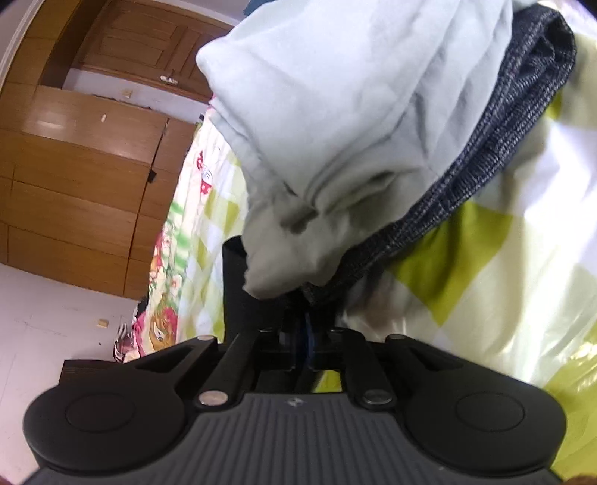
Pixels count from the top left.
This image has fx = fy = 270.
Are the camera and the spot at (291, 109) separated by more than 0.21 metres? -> no
